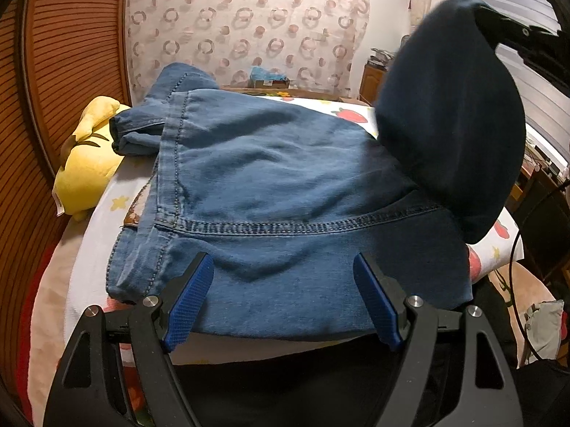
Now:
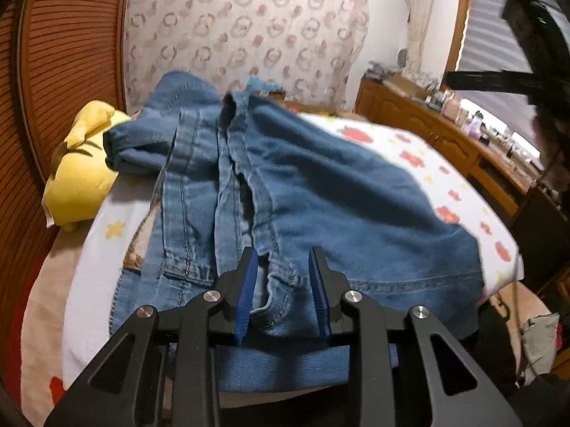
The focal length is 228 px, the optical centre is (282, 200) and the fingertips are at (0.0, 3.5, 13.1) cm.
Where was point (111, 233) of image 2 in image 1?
[116, 206]
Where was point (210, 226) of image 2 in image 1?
[197, 187]
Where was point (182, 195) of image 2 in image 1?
[175, 160]
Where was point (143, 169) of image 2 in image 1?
[145, 149]
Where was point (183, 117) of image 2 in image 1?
[173, 97]
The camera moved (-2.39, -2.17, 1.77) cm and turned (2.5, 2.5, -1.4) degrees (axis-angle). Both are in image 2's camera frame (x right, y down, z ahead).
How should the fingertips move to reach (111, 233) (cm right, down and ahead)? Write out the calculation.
Same point in image 1: (116, 206)
Lens distortion: too large to triangulate
Estimated depth ≈ 16.9 cm
Right of the camera ≈ -16.2 cm
Down from the camera ≈ 3.2 cm
Offset = (right, down, depth) − fingertips = (-16.2, 3.2, 16.9) − (0.0, 3.5, 13.1) = (-16.2, -0.3, 3.8) cm
Between the fingers? no
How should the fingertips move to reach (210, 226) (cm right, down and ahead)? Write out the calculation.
Same point in image 1: (197, 187)
Lens distortion: too large to triangulate
Estimated depth ≈ 14.2 cm
Right of the camera ≈ -4.7 cm
Down from the camera ≈ 1.7 cm
Offset = (right, down, depth) − fingertips = (-4.7, 1.7, 14.2) − (0.0, 3.5, 13.1) = (-4.7, -1.8, 1.1) cm
Between the fingers? no
